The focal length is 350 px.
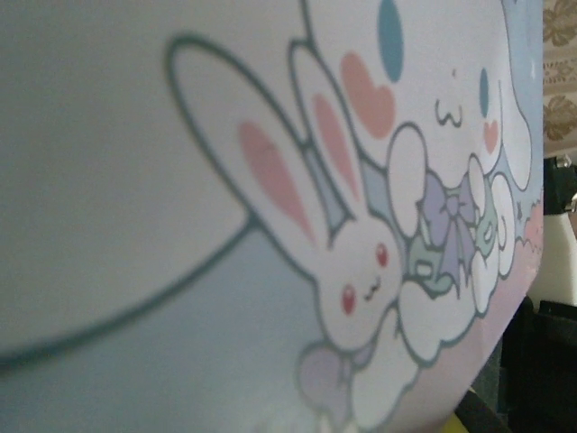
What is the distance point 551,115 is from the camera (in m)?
0.55
